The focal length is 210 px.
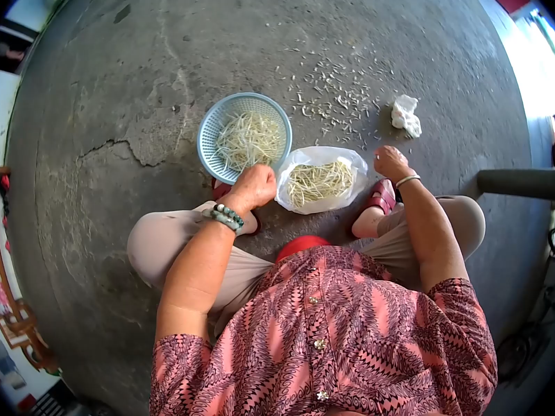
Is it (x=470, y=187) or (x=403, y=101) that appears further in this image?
(x=470, y=187)

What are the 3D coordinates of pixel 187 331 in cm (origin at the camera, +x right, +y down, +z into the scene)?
(-11.6, 16.1, 22.4)

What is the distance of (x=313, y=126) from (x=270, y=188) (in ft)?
1.379

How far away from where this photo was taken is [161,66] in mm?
700

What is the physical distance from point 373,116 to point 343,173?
0.277m

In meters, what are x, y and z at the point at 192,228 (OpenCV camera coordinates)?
(-0.152, 0.038, 0.360)

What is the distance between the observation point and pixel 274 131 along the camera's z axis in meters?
0.669

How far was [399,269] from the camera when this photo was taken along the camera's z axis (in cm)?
36.5

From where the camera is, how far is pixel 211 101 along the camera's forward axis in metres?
0.703

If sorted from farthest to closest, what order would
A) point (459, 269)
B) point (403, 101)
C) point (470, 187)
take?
point (470, 187) > point (403, 101) > point (459, 269)

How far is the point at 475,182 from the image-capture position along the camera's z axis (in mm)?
724

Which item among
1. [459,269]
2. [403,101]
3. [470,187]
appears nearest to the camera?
[459,269]

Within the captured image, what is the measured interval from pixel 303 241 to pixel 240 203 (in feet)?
1.315

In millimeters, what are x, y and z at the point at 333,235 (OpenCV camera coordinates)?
(202, 100, 748)

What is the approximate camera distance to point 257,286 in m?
0.378

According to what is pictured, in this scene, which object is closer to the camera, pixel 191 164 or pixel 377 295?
pixel 377 295

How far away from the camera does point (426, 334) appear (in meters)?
0.177

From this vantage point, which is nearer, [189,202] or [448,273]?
[448,273]

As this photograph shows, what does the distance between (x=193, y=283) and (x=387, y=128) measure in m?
0.792

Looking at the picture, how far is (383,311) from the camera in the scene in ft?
0.676

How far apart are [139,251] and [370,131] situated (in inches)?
30.53

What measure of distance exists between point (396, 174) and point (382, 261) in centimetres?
18.7

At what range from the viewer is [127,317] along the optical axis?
94.7cm
